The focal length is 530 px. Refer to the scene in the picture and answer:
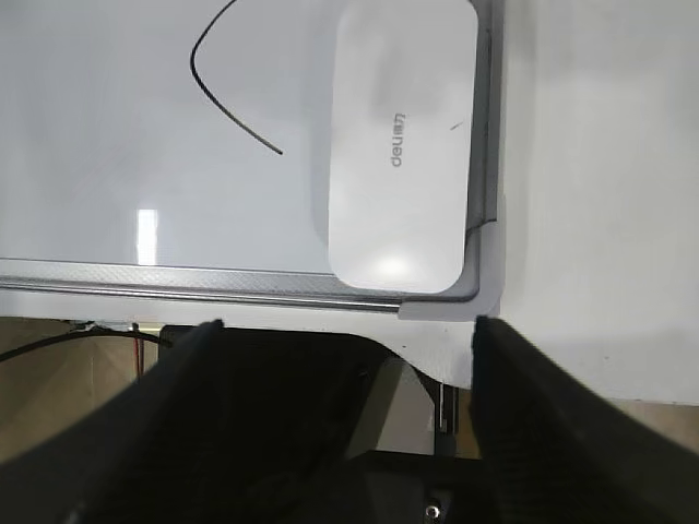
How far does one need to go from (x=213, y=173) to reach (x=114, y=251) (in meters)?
0.073

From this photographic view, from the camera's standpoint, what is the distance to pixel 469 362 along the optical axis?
0.903 feet

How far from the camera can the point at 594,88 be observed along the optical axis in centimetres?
25.3

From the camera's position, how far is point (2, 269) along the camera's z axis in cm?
31.4

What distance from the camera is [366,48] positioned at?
23.5cm

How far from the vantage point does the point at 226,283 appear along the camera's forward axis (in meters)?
0.287

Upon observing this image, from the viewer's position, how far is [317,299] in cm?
27.6

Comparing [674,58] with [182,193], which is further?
[182,193]

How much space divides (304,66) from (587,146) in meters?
0.143

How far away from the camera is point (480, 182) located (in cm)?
25.4

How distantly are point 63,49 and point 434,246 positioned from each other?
23.2 cm

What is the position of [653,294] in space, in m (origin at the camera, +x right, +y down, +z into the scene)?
(0.142, 0.025, 0.254)

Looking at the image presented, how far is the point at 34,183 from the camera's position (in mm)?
307

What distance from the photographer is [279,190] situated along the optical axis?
0.278 metres

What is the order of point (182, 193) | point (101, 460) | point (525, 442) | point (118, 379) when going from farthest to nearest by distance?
1. point (118, 379)
2. point (182, 193)
3. point (525, 442)
4. point (101, 460)

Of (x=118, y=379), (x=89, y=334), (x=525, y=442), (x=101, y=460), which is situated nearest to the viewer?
(x=101, y=460)

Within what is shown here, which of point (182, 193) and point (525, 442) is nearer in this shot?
point (525, 442)

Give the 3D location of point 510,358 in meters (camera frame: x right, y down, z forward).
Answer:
(0.029, 0.021, 0.098)

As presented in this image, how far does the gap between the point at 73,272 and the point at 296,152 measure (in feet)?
0.480

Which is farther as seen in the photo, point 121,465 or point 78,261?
point 78,261

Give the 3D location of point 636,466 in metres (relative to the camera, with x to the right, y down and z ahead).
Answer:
(0.036, 0.028, 0.068)

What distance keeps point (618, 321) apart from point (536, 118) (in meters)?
0.105

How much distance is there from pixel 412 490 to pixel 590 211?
16.6 cm
